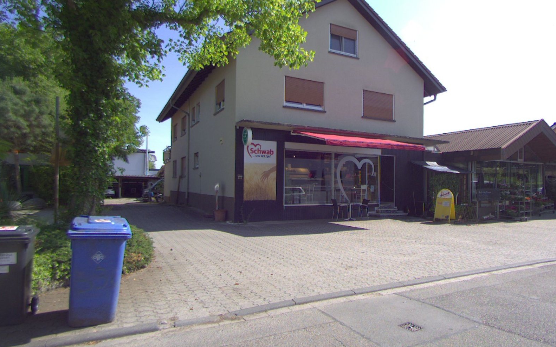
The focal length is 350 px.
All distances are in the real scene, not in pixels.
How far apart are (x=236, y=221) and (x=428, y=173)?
35.1 ft

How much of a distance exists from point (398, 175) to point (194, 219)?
9816mm

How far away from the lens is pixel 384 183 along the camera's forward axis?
17021 millimetres

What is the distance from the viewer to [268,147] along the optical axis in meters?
13.7

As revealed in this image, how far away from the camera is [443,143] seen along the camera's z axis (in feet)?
62.7

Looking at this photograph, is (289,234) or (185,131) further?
(185,131)

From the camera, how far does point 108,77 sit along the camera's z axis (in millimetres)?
6794

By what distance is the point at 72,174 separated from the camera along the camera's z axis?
22.0 ft

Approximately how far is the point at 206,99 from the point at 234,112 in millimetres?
4624

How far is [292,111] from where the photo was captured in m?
14.3

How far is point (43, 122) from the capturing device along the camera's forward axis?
56.4ft

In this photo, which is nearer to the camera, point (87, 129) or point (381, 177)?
point (87, 129)

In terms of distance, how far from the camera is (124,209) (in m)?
16.3

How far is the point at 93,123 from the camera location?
21.7 ft

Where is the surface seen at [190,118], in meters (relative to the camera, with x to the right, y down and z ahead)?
(-5.16, -3.13, 20.92)

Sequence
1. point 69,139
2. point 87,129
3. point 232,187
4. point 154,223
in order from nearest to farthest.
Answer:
point 87,129 < point 69,139 < point 154,223 < point 232,187

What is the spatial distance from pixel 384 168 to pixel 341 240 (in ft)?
28.1

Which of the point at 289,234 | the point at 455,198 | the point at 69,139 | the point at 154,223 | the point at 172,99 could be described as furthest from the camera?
the point at 172,99

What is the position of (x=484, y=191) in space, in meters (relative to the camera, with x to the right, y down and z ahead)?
(9.32, 0.80, 15.11)

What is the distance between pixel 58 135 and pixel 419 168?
15.5 meters

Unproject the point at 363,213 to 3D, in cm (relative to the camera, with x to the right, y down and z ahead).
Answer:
(395, 176, 1567)

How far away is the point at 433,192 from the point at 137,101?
3048 cm
